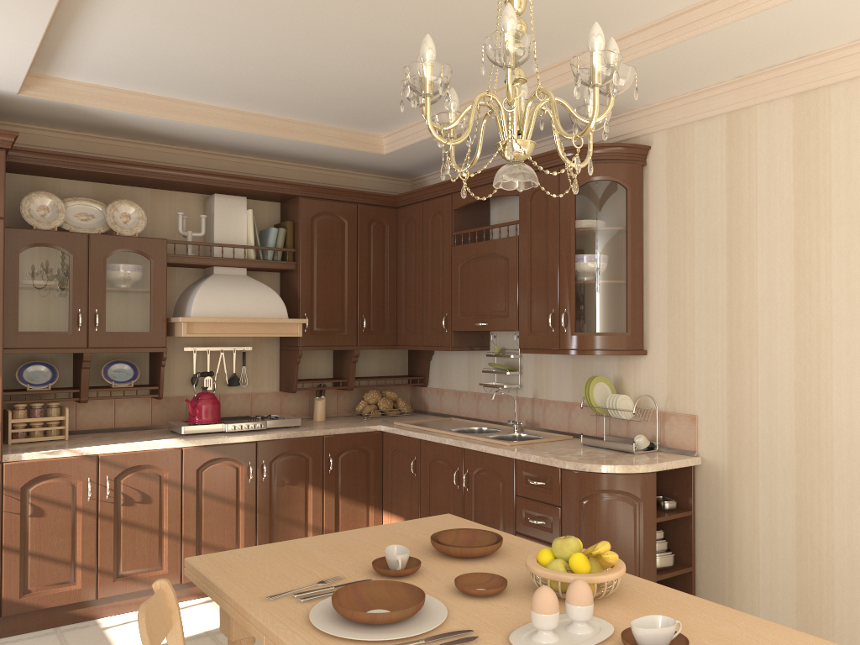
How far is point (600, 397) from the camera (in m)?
3.695
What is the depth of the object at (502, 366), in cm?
441.7
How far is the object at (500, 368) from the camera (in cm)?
441.6
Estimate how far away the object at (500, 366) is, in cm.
441.7
